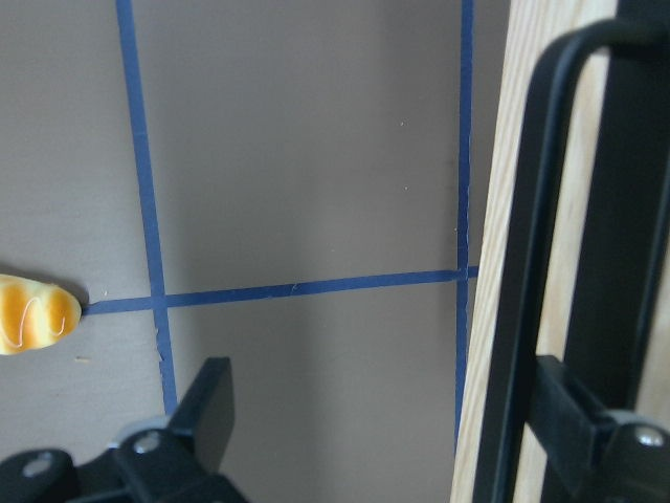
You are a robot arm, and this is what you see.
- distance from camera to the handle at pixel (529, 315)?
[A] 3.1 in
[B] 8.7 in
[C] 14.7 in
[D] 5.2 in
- D
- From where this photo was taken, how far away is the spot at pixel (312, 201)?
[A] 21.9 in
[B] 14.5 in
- B
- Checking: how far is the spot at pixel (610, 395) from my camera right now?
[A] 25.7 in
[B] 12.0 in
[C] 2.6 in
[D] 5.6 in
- D
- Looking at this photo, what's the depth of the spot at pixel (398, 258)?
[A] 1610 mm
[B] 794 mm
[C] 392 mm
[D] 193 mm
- C
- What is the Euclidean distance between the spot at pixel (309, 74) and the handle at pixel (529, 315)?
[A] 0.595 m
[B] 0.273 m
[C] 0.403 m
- B
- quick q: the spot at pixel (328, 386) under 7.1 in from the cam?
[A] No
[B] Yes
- A
